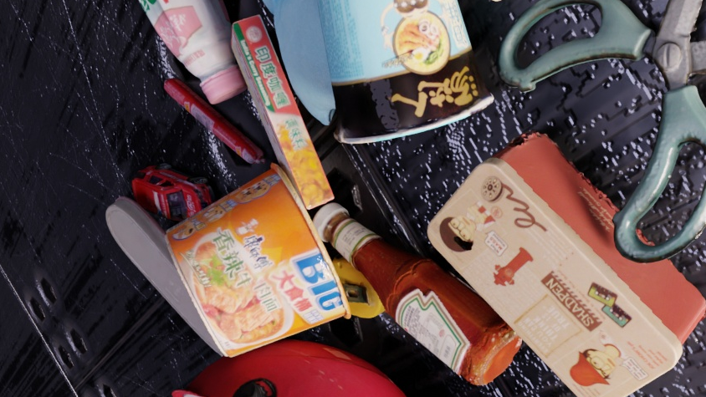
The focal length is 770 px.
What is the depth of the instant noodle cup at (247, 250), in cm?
66.0
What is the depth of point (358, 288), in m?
0.67
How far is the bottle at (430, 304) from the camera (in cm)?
62.2
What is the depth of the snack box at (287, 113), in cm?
64.6
